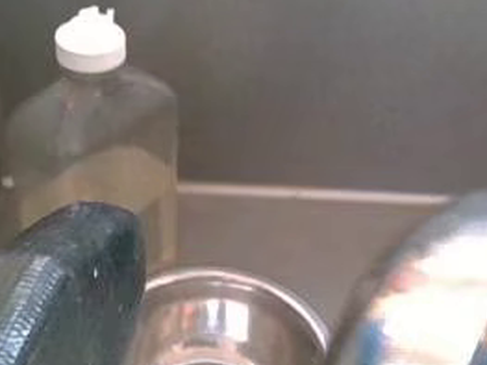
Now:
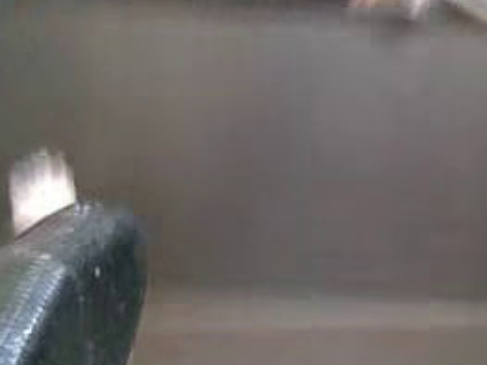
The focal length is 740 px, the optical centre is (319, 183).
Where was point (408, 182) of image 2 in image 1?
[470, 50]
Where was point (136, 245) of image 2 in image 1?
on the gripper
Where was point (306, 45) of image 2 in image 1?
out of view
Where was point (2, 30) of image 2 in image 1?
out of view
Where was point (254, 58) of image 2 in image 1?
out of view
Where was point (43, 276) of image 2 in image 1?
on the gripper
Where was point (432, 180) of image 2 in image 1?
out of view
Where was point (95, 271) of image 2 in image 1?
on the gripper
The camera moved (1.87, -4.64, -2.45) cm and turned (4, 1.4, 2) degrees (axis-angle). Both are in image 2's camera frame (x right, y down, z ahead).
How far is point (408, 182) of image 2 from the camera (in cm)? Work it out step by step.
In image 1: (470, 50)
Lens distortion: small
Without the rotation = (470, 50) rotated by (-4, -1.4, -2) degrees = (446, 98)
Parallax in y = 98 − 182 = -84 px
Pixels from centre = 98 − 183 = -85 px
Depth = (focal length × move down − pixels from centre × move ahead) / parallax = (740 × (-4.64) − (-85) × (-2.45)) / (-84) = (-3433.6 − 208.25) / (-84) = -3641.85 / (-84) = 43.4 cm
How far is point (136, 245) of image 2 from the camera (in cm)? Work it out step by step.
In image 1: it moves with the camera, so can't triangulate
Depth by eye ≈ 9.8 cm
